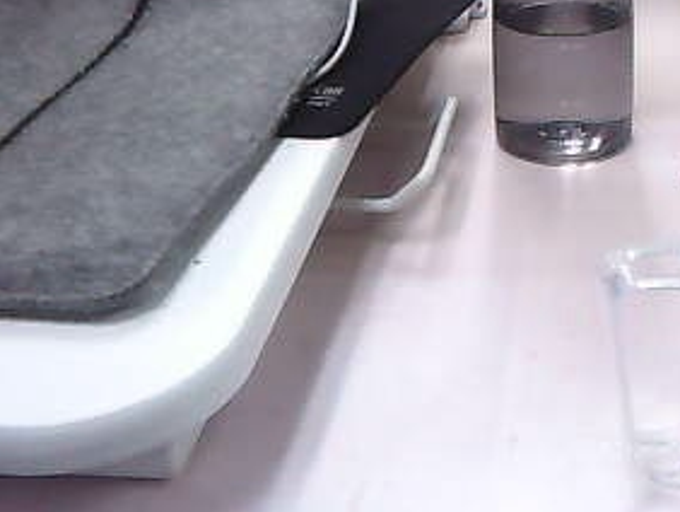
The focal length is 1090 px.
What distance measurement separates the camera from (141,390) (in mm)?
315

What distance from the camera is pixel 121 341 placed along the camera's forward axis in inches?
13.23

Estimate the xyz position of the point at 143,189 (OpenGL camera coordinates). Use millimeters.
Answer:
(-66, 23, -381)

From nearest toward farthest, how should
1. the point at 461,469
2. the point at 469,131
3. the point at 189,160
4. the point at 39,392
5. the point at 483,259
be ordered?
1. the point at 39,392
2. the point at 461,469
3. the point at 189,160
4. the point at 483,259
5. the point at 469,131

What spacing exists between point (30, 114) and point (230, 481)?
7.07 inches

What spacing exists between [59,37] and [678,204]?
29.1 centimetres

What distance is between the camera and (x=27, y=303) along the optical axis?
0.35 meters

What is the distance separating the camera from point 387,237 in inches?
19.12

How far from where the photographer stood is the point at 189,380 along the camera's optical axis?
1.046 feet

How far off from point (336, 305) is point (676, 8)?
397mm

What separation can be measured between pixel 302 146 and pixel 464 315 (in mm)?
93

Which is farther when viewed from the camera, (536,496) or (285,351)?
(285,351)

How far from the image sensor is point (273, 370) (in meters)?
0.41

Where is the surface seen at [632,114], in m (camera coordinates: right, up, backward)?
(0.157, 0.075, -0.571)

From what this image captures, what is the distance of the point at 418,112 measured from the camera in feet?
1.97

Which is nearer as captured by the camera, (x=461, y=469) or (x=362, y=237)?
(x=461, y=469)

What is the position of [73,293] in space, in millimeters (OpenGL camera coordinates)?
(-79, -11, -342)

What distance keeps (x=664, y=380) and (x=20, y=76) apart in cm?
29.4

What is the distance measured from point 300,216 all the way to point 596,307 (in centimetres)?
12.3

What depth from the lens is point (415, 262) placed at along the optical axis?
46.7 cm

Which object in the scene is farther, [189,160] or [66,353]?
[189,160]

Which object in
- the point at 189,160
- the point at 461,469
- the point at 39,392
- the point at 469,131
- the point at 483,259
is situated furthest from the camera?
the point at 469,131

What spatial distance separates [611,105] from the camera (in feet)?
1.71
